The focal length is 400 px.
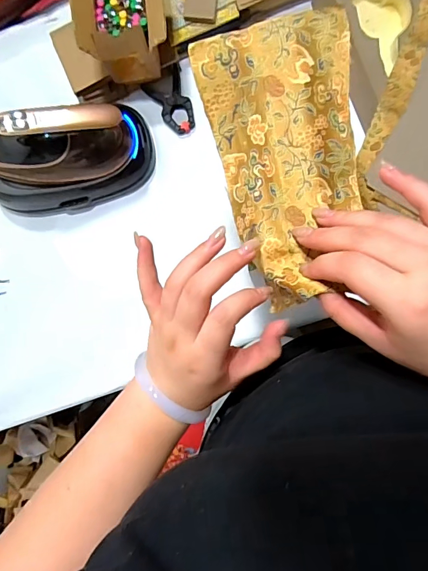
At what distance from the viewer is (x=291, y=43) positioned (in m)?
0.305

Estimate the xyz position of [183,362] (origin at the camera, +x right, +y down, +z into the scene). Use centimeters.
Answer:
(-2.3, 5.9, 30.6)

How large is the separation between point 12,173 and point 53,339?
0.331 meters

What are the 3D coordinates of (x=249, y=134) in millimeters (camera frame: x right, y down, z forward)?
(28, -118, 326)

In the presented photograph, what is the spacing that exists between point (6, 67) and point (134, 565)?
2.838 feet

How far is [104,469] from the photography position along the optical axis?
0.330 m

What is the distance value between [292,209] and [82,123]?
428 mm

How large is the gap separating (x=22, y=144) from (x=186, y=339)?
1.604 ft

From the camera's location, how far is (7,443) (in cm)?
120.6

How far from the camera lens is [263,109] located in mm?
312

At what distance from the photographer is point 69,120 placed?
0.602 meters

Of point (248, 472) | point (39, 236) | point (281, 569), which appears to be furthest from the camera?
point (39, 236)

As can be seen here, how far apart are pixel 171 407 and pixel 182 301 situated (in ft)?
0.350

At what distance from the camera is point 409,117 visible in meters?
0.684

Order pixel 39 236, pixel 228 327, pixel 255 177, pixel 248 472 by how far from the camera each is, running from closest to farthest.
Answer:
1. pixel 248 472
2. pixel 228 327
3. pixel 255 177
4. pixel 39 236

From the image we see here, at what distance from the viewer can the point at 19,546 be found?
0.311 m

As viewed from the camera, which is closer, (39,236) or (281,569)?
(281,569)

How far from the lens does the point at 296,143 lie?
1.013 feet

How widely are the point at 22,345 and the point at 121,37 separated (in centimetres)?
58.5

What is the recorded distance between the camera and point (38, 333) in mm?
821

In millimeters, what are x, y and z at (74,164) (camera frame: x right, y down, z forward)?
(-234, -201, 697)

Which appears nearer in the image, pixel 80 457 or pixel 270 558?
pixel 270 558

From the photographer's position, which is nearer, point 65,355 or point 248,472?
point 248,472
